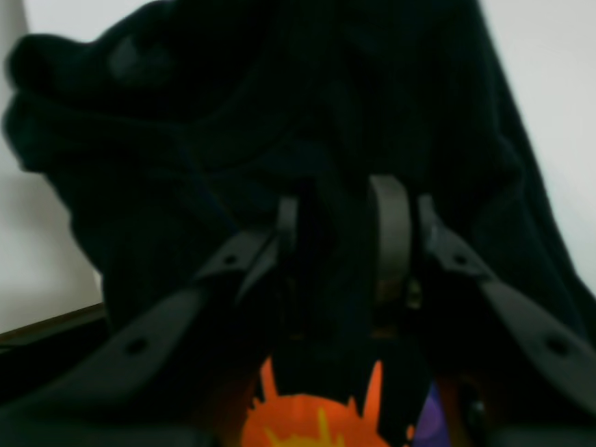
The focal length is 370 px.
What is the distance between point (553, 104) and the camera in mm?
142

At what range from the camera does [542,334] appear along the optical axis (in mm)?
60

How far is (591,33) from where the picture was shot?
0.440ft

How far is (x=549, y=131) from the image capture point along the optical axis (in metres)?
0.143

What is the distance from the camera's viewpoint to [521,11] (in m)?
0.144

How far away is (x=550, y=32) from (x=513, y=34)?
0.014 meters

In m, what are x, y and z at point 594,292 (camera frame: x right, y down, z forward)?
(0.124, 0.029, 0.139)

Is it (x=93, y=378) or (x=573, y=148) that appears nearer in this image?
(x=93, y=378)

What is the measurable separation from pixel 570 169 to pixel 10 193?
0.447 metres

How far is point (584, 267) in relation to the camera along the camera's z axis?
0.140 metres

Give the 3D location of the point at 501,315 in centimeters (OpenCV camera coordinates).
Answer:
(3.7, 1.7, 6.4)

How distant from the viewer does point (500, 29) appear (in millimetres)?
148

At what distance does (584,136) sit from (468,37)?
0.063m

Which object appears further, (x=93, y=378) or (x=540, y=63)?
(x=540, y=63)

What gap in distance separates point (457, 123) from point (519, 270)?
6.1 cm

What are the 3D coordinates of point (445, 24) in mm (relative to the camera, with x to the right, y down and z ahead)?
(59, -79, 141)

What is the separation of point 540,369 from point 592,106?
13.8 centimetres

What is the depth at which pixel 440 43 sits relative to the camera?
0.459 ft

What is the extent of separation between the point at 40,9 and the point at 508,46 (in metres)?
0.275

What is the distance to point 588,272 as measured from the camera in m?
0.140
